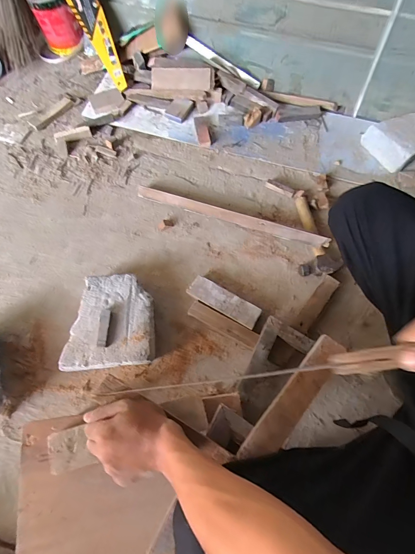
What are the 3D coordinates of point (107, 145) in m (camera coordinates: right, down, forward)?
(-0.286, -0.373, 0.871)

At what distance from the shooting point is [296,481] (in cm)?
32.1

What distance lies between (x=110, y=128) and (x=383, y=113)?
794 mm

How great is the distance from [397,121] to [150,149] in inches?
25.93

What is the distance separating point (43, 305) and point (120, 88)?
26.86 inches

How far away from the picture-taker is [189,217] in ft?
2.680

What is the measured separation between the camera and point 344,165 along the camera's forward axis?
87.8 centimetres

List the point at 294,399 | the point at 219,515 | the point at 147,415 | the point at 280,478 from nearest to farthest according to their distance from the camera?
the point at 219,515 → the point at 280,478 → the point at 147,415 → the point at 294,399

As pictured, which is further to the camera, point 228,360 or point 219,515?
point 228,360

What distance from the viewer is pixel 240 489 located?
22.7 cm

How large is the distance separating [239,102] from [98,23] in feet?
1.523

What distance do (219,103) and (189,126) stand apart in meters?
0.118

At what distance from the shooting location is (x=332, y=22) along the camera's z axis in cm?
85.6

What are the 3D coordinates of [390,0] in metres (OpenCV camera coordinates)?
(0.466, -0.706, 0.827)

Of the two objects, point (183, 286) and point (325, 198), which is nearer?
point (183, 286)

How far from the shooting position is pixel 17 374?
0.663 meters

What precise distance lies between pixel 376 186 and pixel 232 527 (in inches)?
22.10

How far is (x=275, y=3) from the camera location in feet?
2.799

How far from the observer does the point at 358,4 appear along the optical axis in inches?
33.01

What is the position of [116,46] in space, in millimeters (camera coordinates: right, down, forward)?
(-275, -690, 923)

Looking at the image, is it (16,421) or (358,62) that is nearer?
(16,421)

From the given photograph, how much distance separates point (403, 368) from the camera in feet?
0.906

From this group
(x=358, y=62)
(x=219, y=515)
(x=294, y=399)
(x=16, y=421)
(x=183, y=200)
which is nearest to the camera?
(x=219, y=515)
